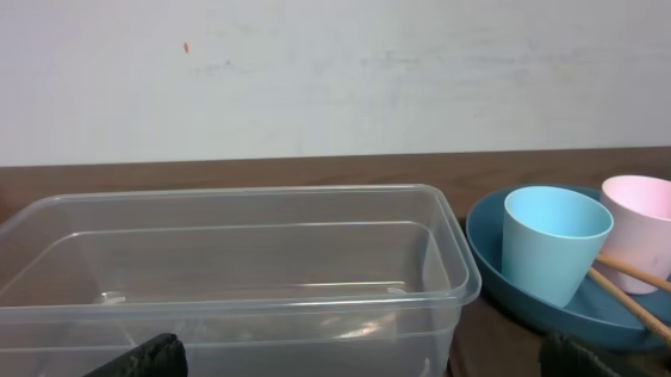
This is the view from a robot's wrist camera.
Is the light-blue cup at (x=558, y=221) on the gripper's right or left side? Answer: right
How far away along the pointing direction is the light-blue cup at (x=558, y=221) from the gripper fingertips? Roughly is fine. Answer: 22 cm
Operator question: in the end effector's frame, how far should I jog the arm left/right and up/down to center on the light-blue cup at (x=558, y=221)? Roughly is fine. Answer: 16 cm right and 7 cm down
